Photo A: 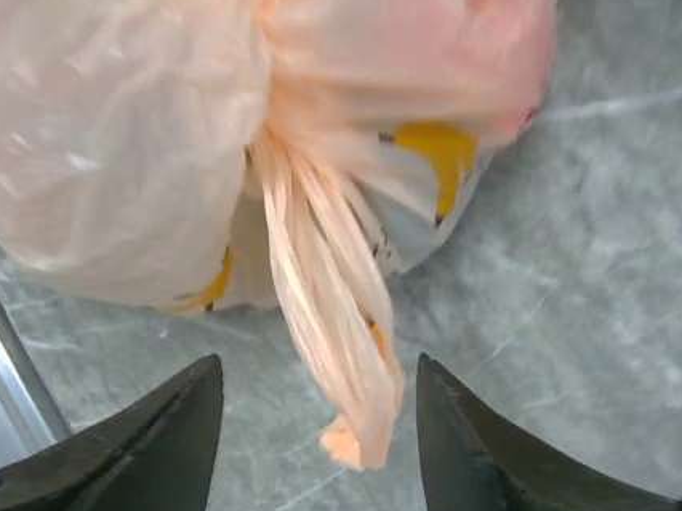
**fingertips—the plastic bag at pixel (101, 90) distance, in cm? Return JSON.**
{"result_cm": 10.9}

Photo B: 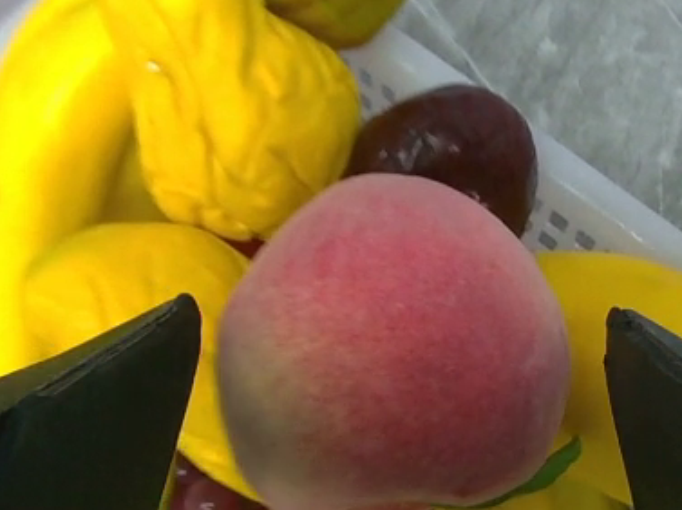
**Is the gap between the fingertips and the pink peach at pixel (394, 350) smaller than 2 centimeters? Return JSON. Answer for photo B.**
{"result": false}

